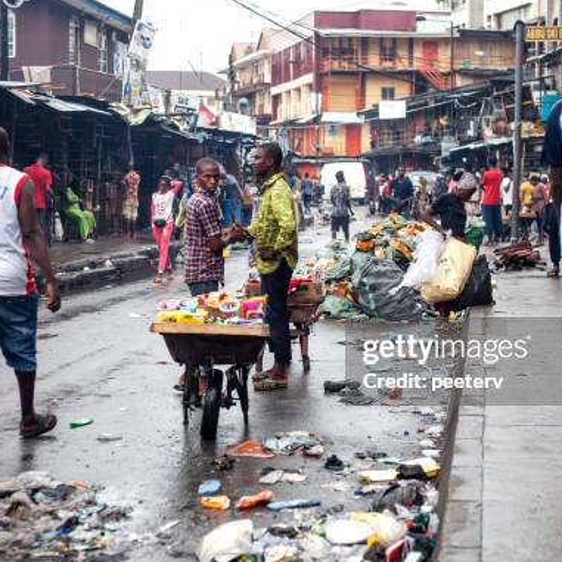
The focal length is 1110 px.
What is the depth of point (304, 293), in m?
10.09
